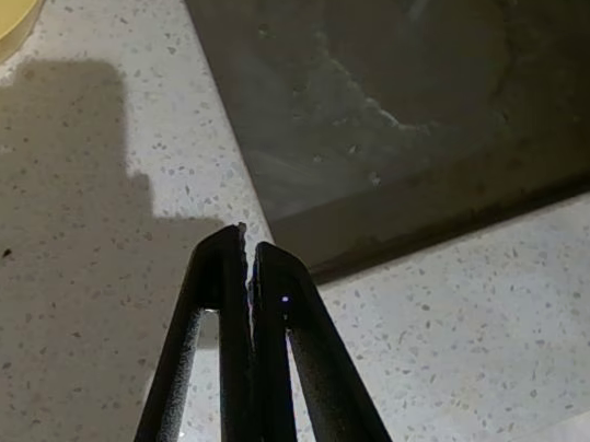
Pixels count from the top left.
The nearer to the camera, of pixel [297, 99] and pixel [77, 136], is pixel [77, 136].
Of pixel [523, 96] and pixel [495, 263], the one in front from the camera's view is pixel [495, 263].
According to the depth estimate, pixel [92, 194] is 33 centimeters from the camera.
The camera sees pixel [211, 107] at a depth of 36 centimeters.
